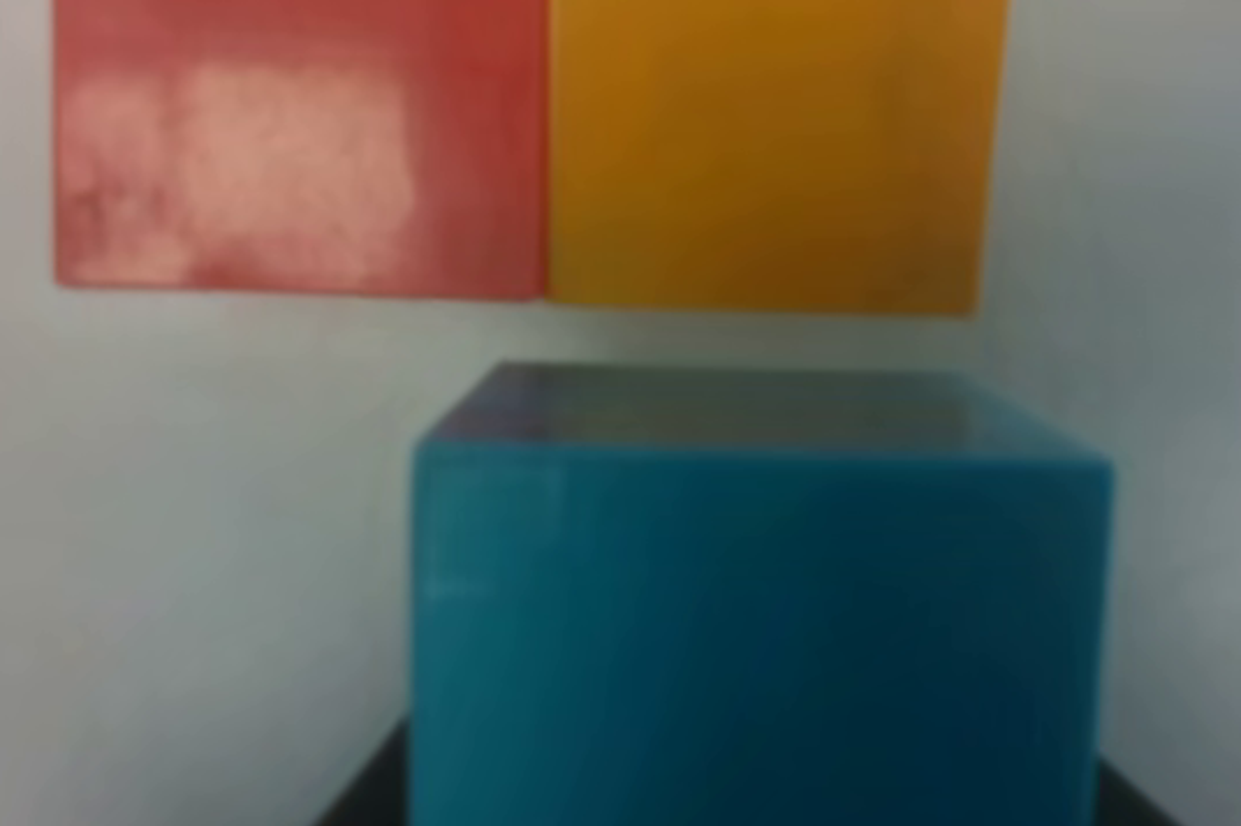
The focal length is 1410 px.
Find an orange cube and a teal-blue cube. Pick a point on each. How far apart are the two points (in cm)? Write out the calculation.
Orange cube: at (783, 84), depth ≈ 12.5 cm
Teal-blue cube: at (760, 695), depth ≈ 9.4 cm
Offset in the image plane ≈ 4.8 cm
Depth offset = 12.5 − 9.4 = 3.1 cm
Distance = √(offset in the image plane² + depth offset²) = √(4.8² + 3.1²) = 5.7 cm
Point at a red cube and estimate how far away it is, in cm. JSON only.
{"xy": [302, 79], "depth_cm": 12.4}
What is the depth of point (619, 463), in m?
0.09
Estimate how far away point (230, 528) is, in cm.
16.6
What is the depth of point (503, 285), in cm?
12.9
